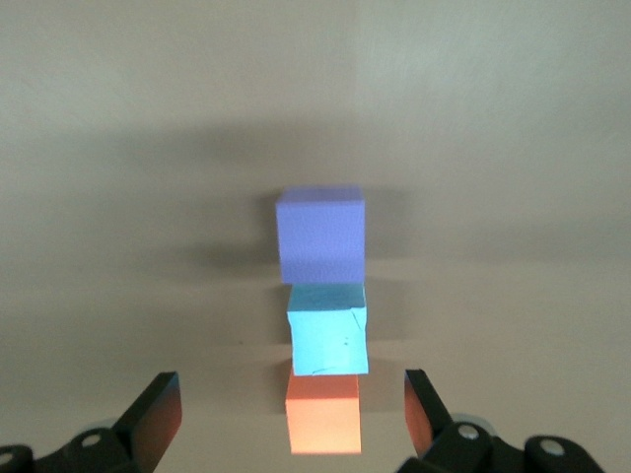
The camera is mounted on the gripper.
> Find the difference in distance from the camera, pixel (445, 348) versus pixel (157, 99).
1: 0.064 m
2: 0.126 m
1
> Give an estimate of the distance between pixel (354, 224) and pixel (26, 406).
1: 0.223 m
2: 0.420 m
2
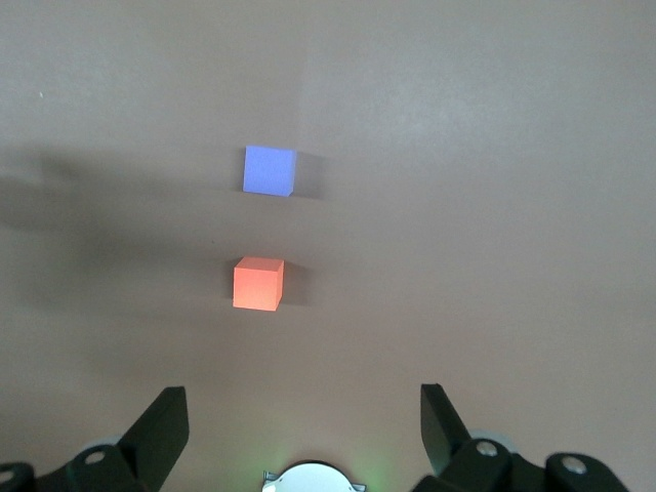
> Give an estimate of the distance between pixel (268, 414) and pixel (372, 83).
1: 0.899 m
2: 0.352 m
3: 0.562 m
3
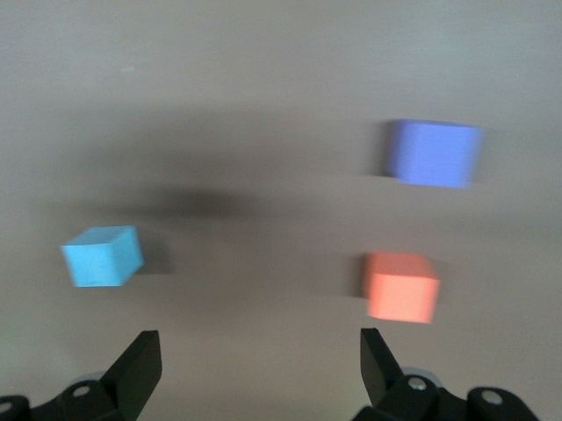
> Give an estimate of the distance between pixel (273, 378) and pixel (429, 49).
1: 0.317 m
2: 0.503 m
2
